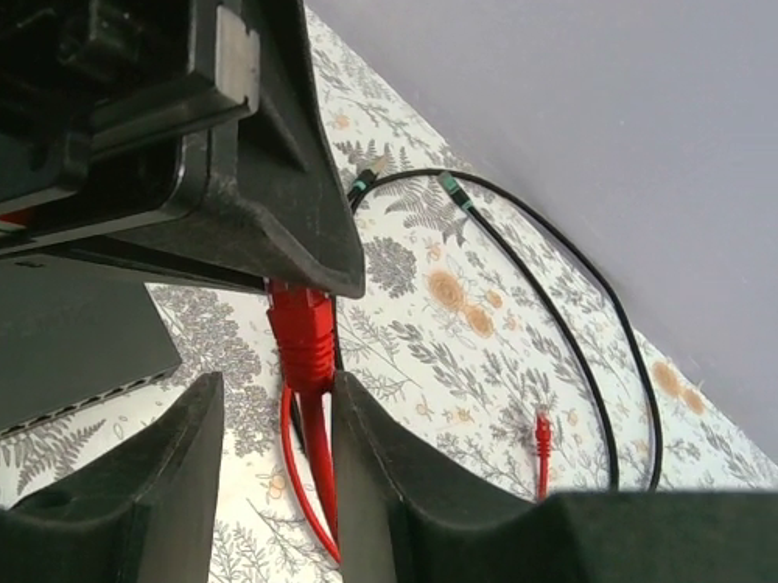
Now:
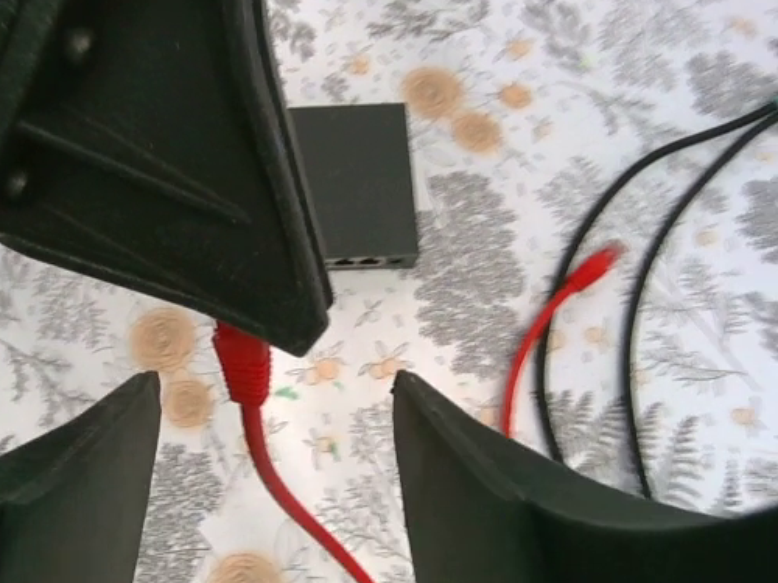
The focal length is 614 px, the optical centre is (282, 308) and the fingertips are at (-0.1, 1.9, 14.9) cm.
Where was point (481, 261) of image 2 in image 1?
[222, 352]
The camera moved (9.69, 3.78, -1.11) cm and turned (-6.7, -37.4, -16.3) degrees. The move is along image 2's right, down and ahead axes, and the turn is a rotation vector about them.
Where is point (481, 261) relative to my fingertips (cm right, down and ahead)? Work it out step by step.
In image 1: (222, 352)
Lens distortion: small
Corrected for the turn = (222, 352) rotated by (6.7, 37.4, 16.3) degrees = (656, 323)
Disparity in x = 656 − 481 = 175 px
Pixels from centre = 656 − 282 = 374 px
Depth = (focal length × move right − pixels from centre × move ahead) / disparity = (614 × 9.69 − 374 × (-1.11)) / 175 = (5949.66 − (-415.14)) / 175 = 6364.8 / 175 = 36.4 cm
Right of the camera = (x − centre x) × depth / focal length = (481 − 282) × 36.4 / 614 = 11.8 cm
Down from the camera = (y − centre y) × depth / focal length = (261 − 308) × 36.4 / 614 = -2.8 cm
Offset = (right, down, depth) − fingertips = (11.8, -2.8, 36.4) − (-0.1, 1.9, 14.9) = (11.9, -4.7, 21.5) cm
Would the fingertips close on that exact spot? no
